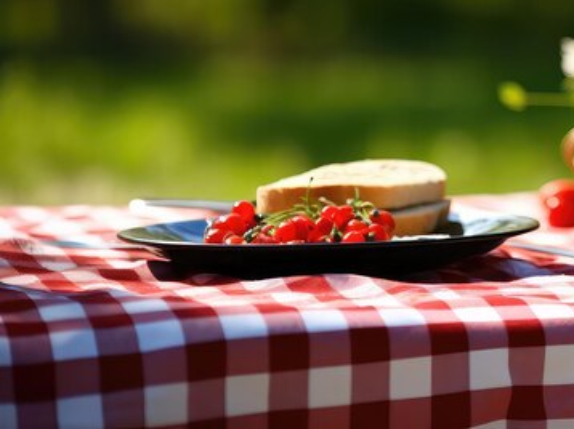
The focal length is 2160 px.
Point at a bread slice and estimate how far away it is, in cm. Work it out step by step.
Location: (371, 186)
Edge pixels: (258, 188), (444, 194)
Size in pixels = sqrt((444 - 258)**2 + (194 - 188)**2) = 186 px
Actual size ~ 12.1 cm
Distance from the camera = focal length * actual size / size in pixels = 2160 * 12.1 / 186 = 140.5 cm
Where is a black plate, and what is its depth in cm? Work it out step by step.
Location: (331, 255)
Edge pixels: (122, 239), (536, 226)
Size in pixels = sqrt((536 - 122)**2 + (239 - 226)**2) = 414 px
Actual size ~ 24.1 cm
Distance from the camera = focal length * actual size / size in pixels = 2160 * 24.1 / 414 = 125.7 cm
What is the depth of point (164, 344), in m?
1.078
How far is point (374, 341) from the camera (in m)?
1.102
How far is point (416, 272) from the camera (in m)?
1.296
